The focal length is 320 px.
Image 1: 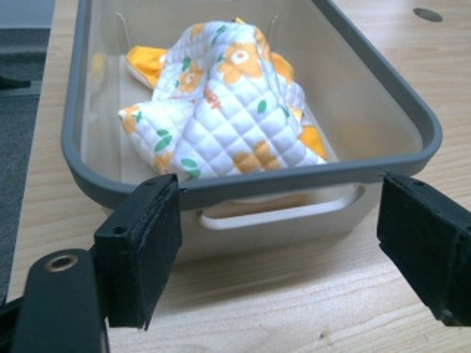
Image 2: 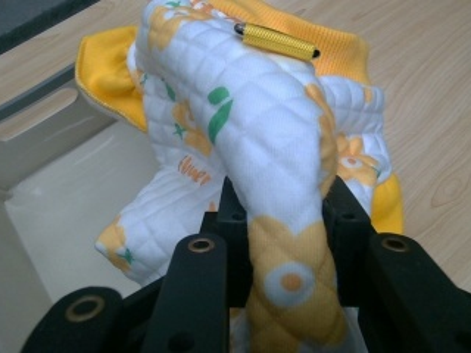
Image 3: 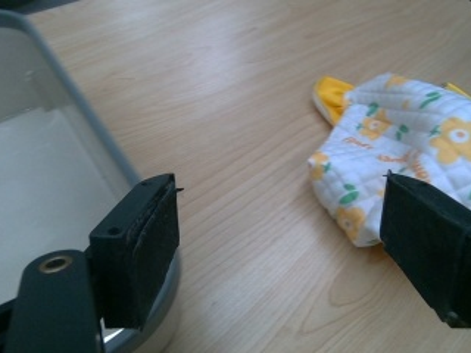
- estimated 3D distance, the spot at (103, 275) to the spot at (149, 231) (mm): 14
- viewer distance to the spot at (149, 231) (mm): 79
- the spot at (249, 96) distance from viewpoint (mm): 322
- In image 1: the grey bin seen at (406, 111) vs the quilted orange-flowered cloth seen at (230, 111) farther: grey bin
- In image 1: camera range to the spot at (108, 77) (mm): 247
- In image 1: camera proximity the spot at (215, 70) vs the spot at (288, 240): spot at (215, 70)
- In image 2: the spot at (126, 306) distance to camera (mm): 65
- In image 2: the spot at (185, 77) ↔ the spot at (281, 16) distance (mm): 60
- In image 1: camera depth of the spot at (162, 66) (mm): 292
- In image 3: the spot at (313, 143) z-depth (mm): 287
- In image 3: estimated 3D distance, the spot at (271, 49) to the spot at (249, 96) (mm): 89
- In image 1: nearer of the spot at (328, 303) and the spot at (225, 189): spot at (225, 189)
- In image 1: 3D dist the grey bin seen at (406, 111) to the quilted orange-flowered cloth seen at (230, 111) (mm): 112
